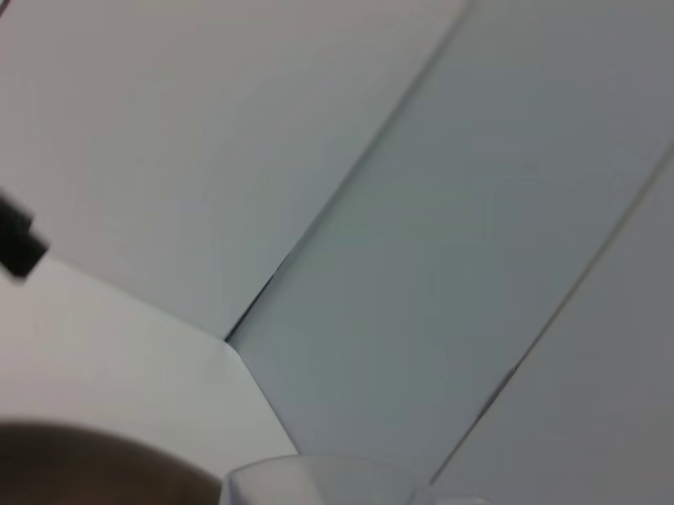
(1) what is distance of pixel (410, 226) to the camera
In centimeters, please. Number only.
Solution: 69.6
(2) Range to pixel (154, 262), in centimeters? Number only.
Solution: 76.7
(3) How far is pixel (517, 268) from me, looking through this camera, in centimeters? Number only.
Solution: 56.5
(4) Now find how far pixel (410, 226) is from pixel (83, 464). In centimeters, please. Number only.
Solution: 49.5
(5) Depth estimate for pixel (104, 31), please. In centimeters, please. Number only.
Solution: 65.3
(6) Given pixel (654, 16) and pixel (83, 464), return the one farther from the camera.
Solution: pixel (654, 16)
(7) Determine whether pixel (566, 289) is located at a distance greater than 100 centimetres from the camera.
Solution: Nope.
